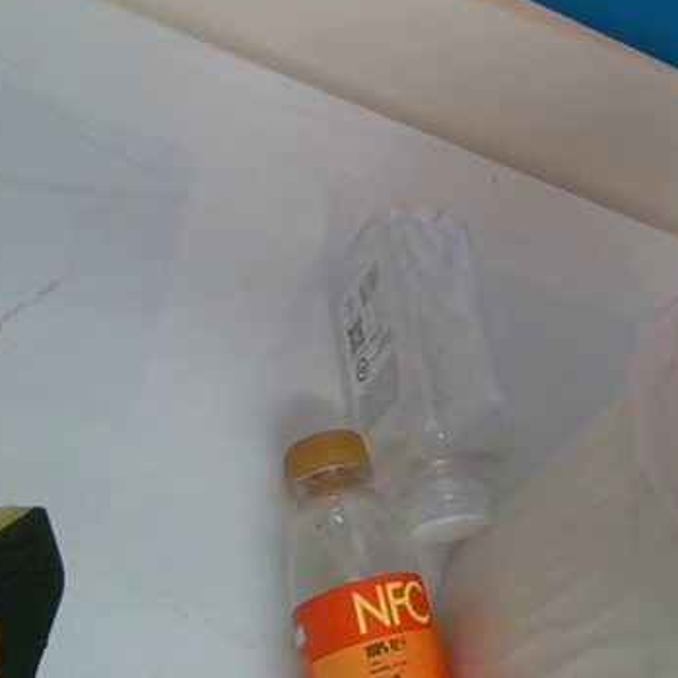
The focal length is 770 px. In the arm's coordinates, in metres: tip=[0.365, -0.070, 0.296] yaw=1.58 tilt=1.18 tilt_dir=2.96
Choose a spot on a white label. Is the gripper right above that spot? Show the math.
White label: pixel (372, 358)
Spot straight below the gripper: below the image
Gap right in the image ≈ 0.070 m
Gap up in the image ≈ 0.178 m
Image right, in the arm's axes = (cos(yaw), sin(yaw)) = (cos(1.58), sin(1.58)) = (-0.009, 1.000)
Image up, in the arm's axes = (-sin(yaw), cos(yaw)) = (-1.000, -0.009)
Move = gap right × image right + gap up × image up = 0.070 × (-0.009, 1.000) + 0.178 × (-1.000, -0.009) = (-0.179, 0.068) m
Target = tip + move = (0.365, -0.070) + (-0.179, 0.068) = (0.186, -0.002) m
Length of the move = √((-0.179)² + 0.068²) = 0.191 m
Lined up (within 0.02 m)? 0.191 ≥ 0.02, so no
